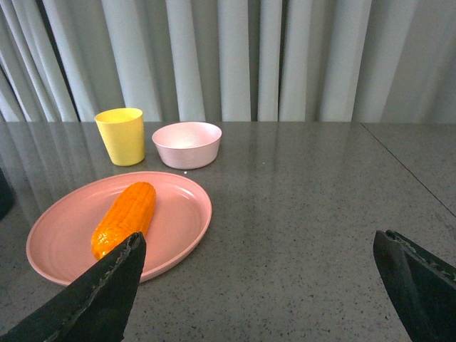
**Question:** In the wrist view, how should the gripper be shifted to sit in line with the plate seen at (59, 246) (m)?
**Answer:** Left 0.199 m, down 0.159 m

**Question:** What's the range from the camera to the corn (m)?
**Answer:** 0.302 m

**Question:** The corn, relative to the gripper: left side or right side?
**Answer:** Left

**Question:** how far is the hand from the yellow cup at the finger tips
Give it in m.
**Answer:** 0.402 m

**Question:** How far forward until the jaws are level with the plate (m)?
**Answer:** 0.157 m

